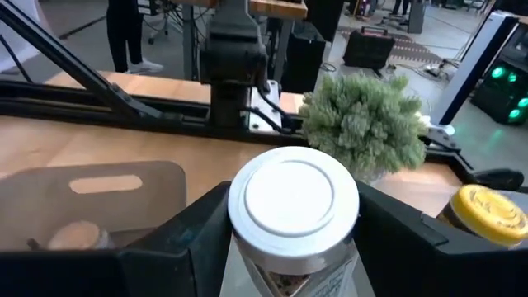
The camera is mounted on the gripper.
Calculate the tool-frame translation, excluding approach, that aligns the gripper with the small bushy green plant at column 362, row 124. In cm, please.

The gripper should go 10.6 centimeters to the right and 2.7 centimeters down.

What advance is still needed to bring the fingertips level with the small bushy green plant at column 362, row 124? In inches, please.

Still 8.2 inches.

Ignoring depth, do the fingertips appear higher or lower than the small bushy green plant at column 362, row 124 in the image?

The fingertips are lower in the image.

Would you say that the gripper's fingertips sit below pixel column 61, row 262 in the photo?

No.

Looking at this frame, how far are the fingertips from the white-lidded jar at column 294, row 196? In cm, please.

Close to 2.1 centimeters.

